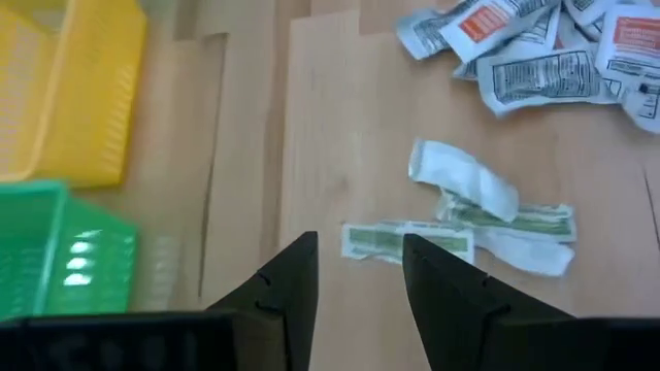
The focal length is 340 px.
Point x=434, y=281 or point x=134, y=280: which one is nearer the camera?
point x=434, y=281
Point x=163, y=78 or point x=389, y=162: which one is nearer the camera?
point x=389, y=162
Point x=19, y=114 or point x=300, y=239: which one is nearer the camera?
point x=300, y=239
Not the pixel distance, the real one: how far is point x=190, y=76 from point x=134, y=280, in cm? Number only.
13.0
What distance is point x=190, y=76 from the camera at, in cm? Number only.
21.7
